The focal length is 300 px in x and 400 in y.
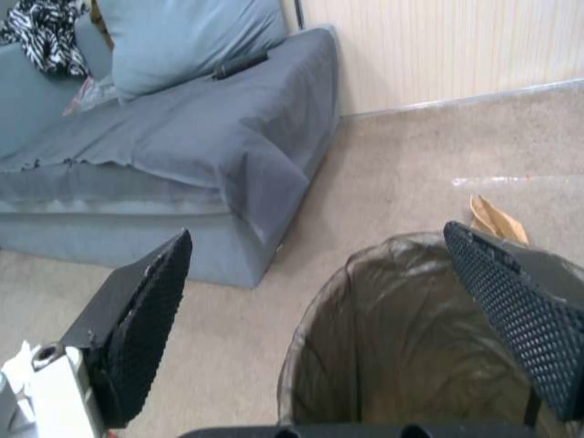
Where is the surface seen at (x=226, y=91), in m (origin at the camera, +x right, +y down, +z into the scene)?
(-0.171, -0.254, 0.777)

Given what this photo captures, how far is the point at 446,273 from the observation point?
0.946 ft

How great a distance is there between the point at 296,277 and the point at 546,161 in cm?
63.1

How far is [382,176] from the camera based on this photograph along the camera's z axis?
87.5cm

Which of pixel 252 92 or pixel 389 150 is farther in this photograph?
pixel 389 150

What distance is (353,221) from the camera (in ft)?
2.56

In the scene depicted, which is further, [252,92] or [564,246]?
[252,92]

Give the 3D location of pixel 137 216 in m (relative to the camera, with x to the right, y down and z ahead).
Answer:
(-0.378, -0.011, 0.729)

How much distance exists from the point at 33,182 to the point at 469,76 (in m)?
1.36

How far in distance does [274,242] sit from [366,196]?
282mm

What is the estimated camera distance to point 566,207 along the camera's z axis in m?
0.60

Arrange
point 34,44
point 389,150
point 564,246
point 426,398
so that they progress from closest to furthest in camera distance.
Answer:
point 426,398 → point 564,246 → point 389,150 → point 34,44

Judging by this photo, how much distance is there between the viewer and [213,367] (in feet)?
1.93

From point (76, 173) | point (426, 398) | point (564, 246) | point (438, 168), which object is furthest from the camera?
point (438, 168)

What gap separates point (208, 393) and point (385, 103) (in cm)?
99.1

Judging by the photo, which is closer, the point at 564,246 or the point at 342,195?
the point at 564,246

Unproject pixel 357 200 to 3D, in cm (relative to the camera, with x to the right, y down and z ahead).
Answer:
(17.9, -4.5, 83.5)

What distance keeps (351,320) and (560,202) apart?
0.60m

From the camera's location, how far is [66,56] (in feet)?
4.29

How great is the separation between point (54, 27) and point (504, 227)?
1.73 metres

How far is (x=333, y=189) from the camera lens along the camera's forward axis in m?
0.90

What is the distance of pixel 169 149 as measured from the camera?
1.922 feet

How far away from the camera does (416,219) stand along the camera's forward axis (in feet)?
2.35
